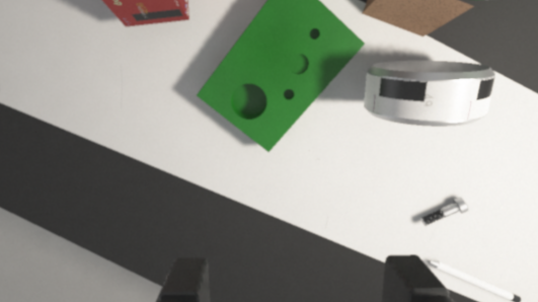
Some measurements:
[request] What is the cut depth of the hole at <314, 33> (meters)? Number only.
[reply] 0.007
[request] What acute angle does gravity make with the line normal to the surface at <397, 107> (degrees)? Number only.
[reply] 44
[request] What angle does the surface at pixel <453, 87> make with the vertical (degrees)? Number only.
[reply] 90
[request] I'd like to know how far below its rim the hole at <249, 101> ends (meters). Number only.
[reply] 0.017
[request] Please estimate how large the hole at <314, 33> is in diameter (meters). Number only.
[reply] 0.008
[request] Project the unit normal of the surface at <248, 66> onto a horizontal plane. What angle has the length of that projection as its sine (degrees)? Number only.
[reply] 0
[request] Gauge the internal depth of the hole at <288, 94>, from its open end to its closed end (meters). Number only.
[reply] 0.009
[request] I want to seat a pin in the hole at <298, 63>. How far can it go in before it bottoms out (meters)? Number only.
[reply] 0.003
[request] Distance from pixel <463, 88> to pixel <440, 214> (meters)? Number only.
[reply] 0.156
